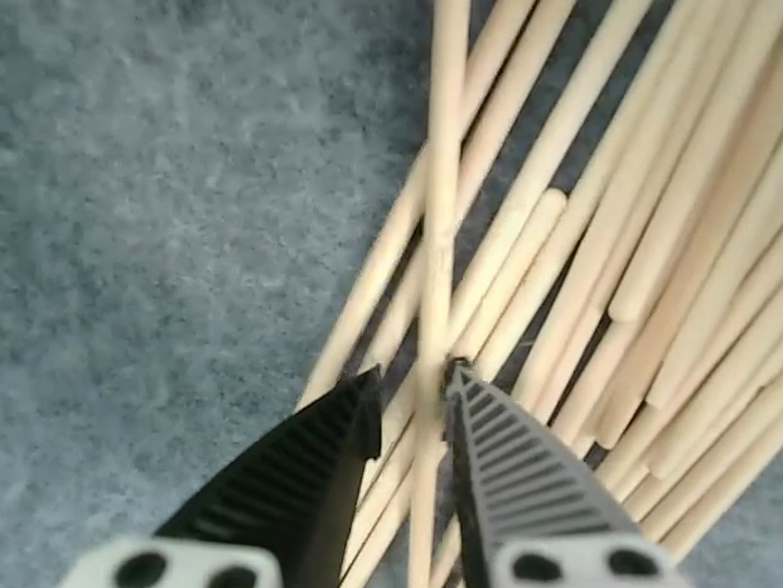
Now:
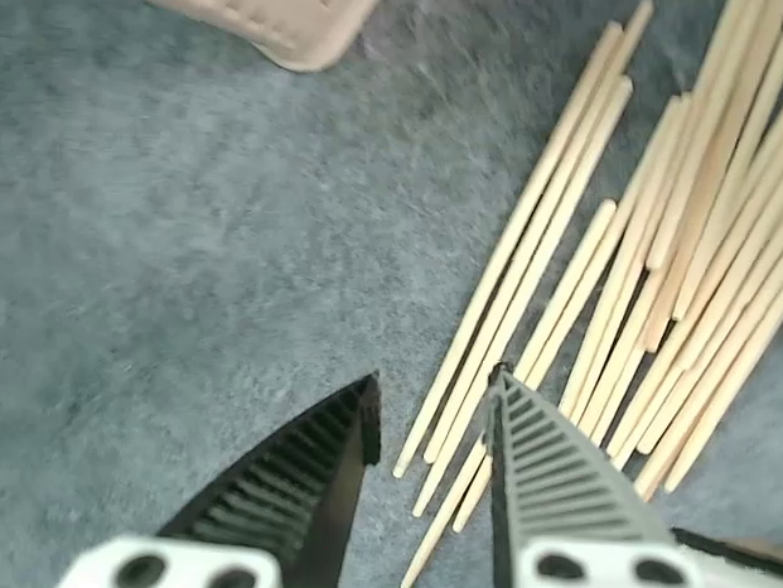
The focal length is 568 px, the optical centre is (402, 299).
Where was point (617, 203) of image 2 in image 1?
[567, 196]
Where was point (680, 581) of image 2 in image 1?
on the gripper
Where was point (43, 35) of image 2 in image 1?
out of view
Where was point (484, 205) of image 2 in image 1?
[330, 193]
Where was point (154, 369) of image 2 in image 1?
out of view
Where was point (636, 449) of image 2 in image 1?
hidden
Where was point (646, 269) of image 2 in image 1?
[607, 317]
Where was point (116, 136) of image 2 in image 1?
out of view
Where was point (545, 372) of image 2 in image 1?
[440, 460]
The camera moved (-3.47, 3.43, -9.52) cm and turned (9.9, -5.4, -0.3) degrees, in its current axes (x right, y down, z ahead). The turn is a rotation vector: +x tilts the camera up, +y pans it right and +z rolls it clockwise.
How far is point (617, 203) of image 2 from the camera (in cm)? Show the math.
In image 1: (567, 196)
Lens distortion: small
With the camera's turn undone = (567, 196) rotated by (-9.9, 5.4, 0.3) degrees = (624, 295)
Disparity in y = 295 - 203 = 92 px
Pixels from centre = 295 - 299 = -4 px
Depth = (focal length * move down - pixels from centre * move ahead) / disparity = (568 * 3.43 - (-4) * (-9.52)) / 92 = (1948.24 - 38.08) / 92 = 1910.16 / 92 = 20.8 cm
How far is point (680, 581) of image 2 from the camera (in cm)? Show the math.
In image 1: it moves with the camera, so can't triangulate
Depth: about 7.1 cm
